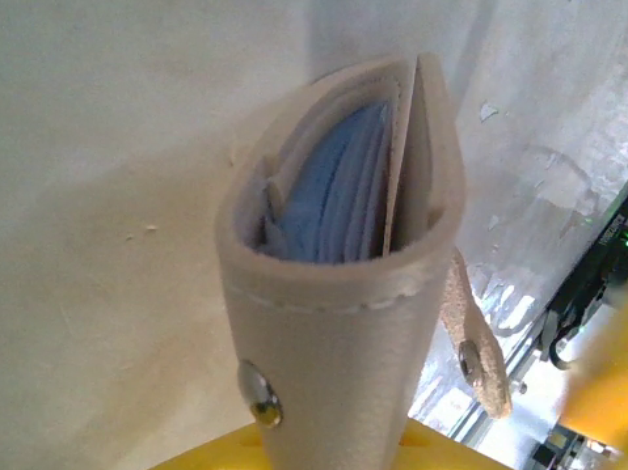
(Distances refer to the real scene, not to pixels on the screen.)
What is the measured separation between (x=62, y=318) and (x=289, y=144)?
0.038 m

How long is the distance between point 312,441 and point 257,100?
0.052 meters

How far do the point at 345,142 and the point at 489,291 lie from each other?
167 mm

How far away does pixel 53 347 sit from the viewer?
6.9cm

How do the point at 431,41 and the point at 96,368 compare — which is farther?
the point at 431,41

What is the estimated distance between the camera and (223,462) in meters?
0.072

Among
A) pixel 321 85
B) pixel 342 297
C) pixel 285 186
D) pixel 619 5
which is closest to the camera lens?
pixel 342 297

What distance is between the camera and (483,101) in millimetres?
138

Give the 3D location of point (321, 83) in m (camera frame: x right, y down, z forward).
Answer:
(0.001, -0.025, 0.085)

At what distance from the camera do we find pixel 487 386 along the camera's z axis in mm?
111

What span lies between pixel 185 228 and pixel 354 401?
1.74 inches

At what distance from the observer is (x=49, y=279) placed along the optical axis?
0.212 feet

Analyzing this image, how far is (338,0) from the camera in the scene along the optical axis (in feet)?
0.273

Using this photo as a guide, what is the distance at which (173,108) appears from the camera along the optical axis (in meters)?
0.069

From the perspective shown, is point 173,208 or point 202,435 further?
point 202,435

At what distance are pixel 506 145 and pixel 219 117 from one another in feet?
0.386

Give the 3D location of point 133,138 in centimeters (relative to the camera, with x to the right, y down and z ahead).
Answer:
(-2.3, -1.2, 6.6)

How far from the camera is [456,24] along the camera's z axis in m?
0.113

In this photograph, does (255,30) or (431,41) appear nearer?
(255,30)

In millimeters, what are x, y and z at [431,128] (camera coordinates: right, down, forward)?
(15, -13, 65)

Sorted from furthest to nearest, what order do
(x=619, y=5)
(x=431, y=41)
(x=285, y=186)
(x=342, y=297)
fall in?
(x=619, y=5)
(x=431, y=41)
(x=285, y=186)
(x=342, y=297)

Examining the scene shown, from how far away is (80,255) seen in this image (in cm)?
6.7

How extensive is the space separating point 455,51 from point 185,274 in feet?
0.259
